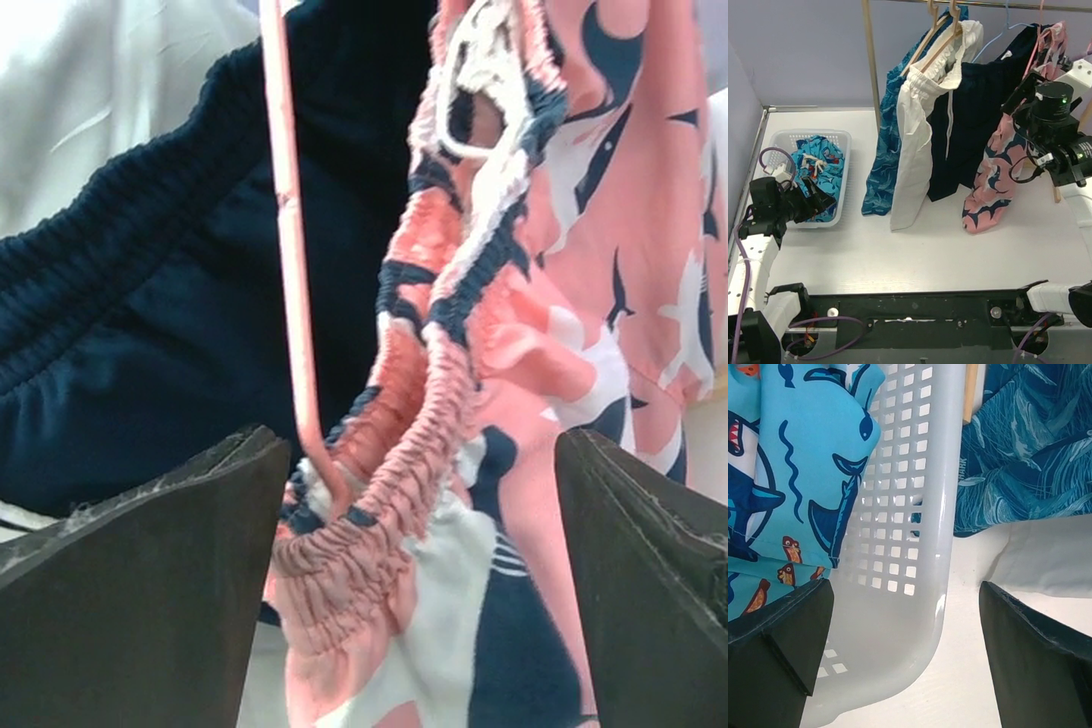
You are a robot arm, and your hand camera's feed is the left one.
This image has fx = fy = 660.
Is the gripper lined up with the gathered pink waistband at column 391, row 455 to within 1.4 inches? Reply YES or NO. YES
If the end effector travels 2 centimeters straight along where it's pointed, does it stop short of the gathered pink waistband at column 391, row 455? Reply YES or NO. NO
